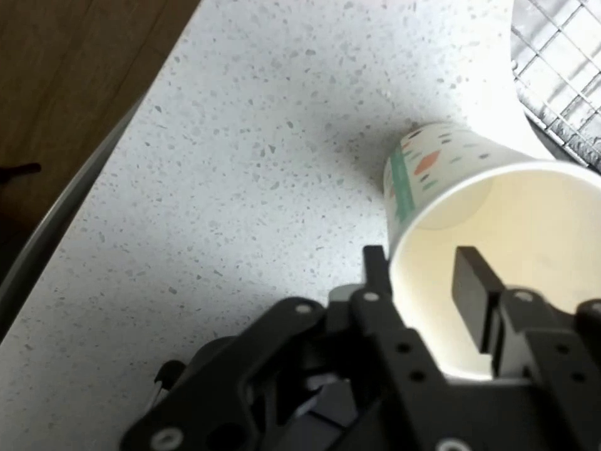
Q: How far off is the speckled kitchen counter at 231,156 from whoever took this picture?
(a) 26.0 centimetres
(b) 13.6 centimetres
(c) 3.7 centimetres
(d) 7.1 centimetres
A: a
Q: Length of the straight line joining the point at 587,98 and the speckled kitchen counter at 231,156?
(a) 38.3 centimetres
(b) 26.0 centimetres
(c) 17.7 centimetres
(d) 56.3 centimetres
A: a
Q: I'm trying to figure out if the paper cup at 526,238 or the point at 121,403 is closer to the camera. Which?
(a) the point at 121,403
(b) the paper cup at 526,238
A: b
